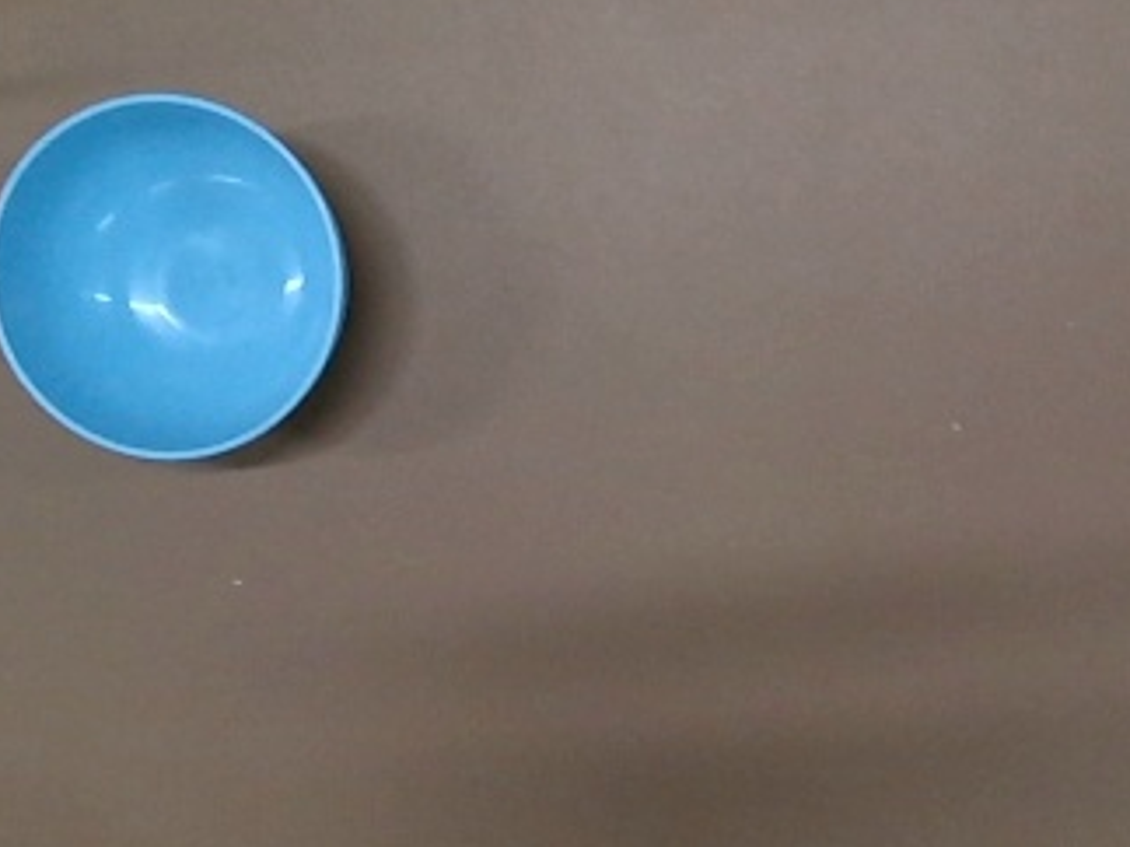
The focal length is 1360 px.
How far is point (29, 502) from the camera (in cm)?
56.2
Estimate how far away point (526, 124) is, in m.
0.54
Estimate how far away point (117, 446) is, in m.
0.51
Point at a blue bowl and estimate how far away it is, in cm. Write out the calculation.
Location: (169, 281)
Endpoints: (167, 96), (167, 456)
Span in the image = 456 - 96 = 360 px
Real span: about 13.5 cm
Depth = focal length * real span / span in the image = 1360 * 13.5 / 360 = 51.0 cm
